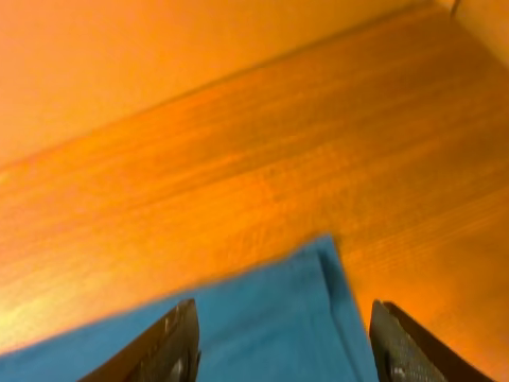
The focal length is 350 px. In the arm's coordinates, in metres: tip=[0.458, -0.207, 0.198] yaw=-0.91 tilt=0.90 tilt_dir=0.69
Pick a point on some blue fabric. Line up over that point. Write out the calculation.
Blue fabric: pixel (282, 333)
Spot straight below the gripper: (303, 349)
Offset right in the picture ~ -0.018 m
Offset up in the picture ~ 0.011 m
Picture right, in the arm's axes = (cos(yaw), sin(yaw)) = (cos(-0.91), sin(-0.91)) = (0.614, -0.790)
Picture up, in the arm's axes = (-sin(yaw), cos(yaw)) = (0.790, 0.614)
Move = offset right * picture right + offset up * picture up = -0.018 * (0.614, -0.790) + 0.011 * (0.790, 0.614) = (-0.002, 0.021) m
New position = tip + move = (0.458, -0.207) + (-0.002, 0.021) = (0.456, -0.186) m
Length of the move = sqrt((-0.002)**2 + 0.021**2) = 0.021 m
Lined up already (within 0.02 m)? 0.021 >= 0.02, so no
